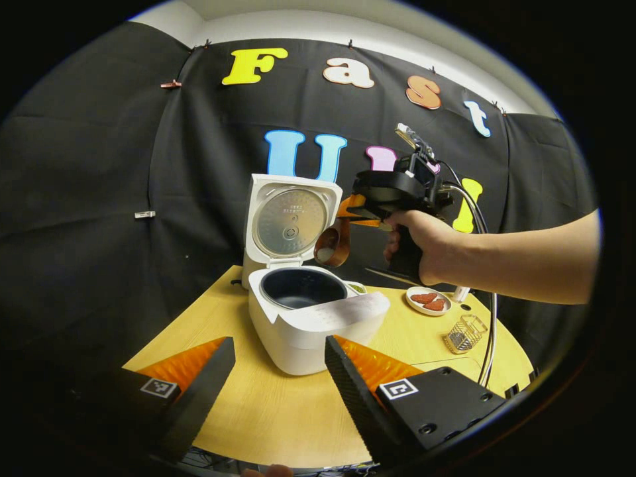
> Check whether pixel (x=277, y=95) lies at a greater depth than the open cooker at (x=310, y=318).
yes
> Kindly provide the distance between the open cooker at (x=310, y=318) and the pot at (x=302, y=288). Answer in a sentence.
I get 10.5 inches.
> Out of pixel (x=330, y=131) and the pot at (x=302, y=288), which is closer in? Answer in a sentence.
The pot at (x=302, y=288) is the nearer one.
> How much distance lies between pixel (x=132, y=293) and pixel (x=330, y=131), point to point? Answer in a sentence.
I'd say 44.6 inches.
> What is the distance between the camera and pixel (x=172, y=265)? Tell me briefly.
30.9 inches from the camera.
